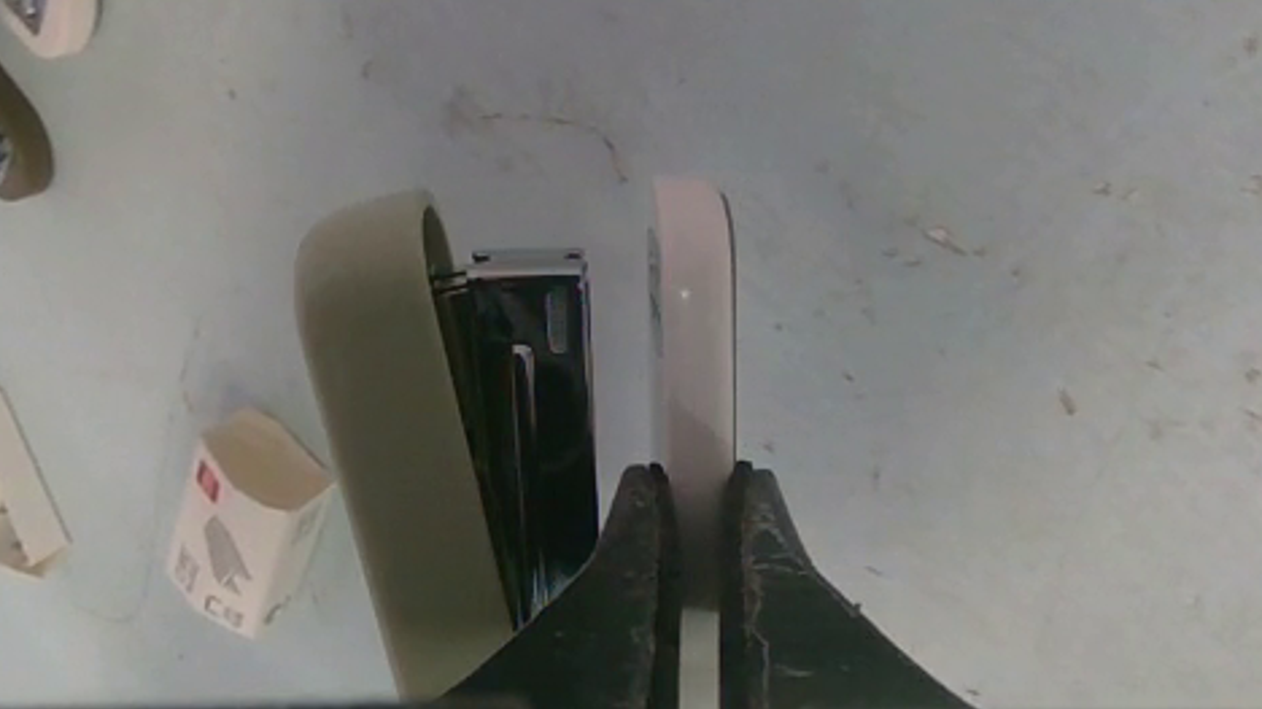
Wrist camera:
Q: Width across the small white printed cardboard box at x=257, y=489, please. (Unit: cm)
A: 3.2
